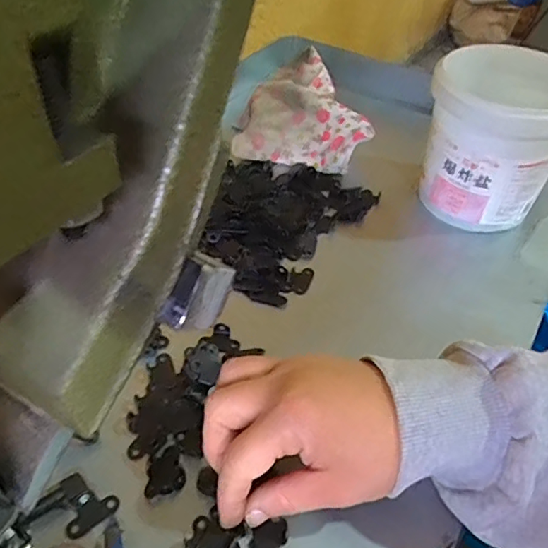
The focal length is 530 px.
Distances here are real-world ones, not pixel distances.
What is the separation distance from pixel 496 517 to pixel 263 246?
25.8 centimetres

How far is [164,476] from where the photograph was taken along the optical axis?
30.1 cm

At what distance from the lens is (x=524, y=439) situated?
0.246m

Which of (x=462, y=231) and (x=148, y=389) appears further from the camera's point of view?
(x=462, y=231)

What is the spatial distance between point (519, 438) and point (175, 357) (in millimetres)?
217

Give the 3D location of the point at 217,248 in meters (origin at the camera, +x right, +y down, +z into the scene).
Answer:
(-0.047, -0.021, 0.441)

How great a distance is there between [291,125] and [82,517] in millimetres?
387

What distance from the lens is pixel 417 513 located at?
301 millimetres

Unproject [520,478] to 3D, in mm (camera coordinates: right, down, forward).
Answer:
(115, 95, 247)

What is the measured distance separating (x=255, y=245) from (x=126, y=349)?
295mm

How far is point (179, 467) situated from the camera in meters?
0.307

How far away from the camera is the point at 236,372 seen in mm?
290

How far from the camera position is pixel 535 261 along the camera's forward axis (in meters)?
0.452

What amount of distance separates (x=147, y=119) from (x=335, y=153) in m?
0.391

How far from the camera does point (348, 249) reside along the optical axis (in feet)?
1.491

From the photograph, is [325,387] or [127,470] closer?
[325,387]

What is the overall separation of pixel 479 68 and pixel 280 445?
41.1 cm

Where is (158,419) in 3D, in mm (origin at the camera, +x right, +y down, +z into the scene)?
(-72, 90, 330)

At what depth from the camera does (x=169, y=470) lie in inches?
11.98

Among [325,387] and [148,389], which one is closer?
[325,387]

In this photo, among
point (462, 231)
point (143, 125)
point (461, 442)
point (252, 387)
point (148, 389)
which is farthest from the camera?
point (462, 231)

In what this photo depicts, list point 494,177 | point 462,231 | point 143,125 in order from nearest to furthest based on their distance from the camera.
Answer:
point 143,125 → point 494,177 → point 462,231

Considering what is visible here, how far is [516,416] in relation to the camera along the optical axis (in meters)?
0.248
